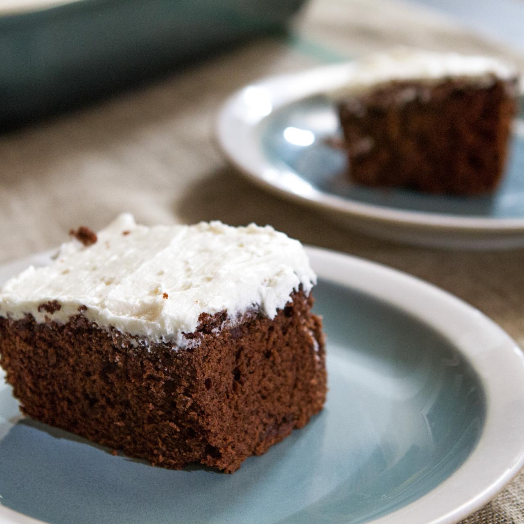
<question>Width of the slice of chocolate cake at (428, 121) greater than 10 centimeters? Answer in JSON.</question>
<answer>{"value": false}</answer>
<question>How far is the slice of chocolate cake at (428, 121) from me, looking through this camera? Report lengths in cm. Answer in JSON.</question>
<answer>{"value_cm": 47.4}</answer>
